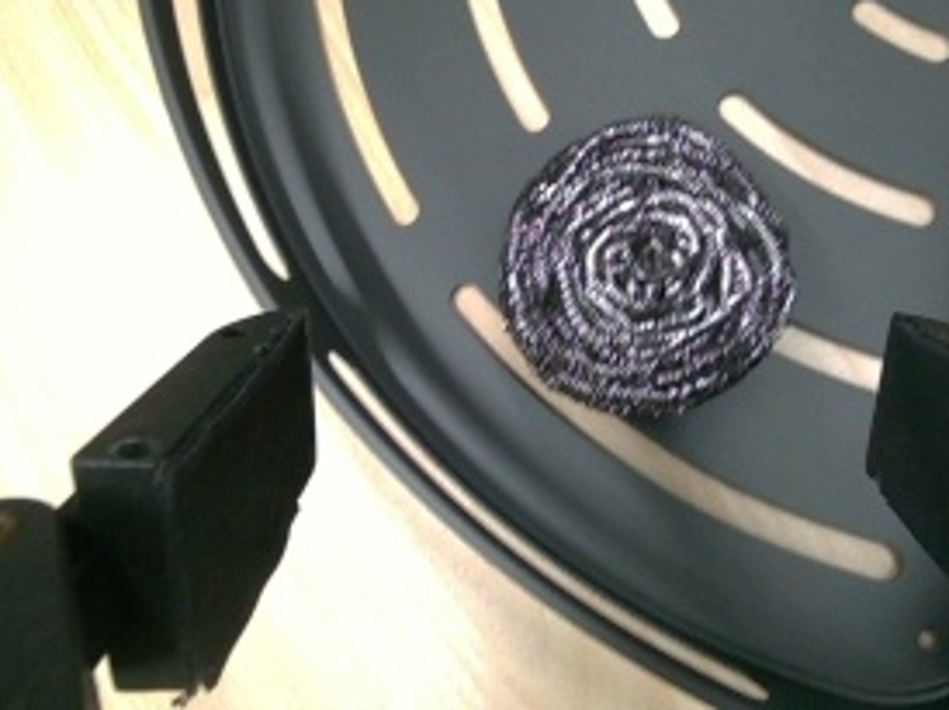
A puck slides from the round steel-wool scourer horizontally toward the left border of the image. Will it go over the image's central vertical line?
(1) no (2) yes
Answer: (2) yes
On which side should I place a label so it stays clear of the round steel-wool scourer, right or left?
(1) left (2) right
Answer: (1) left
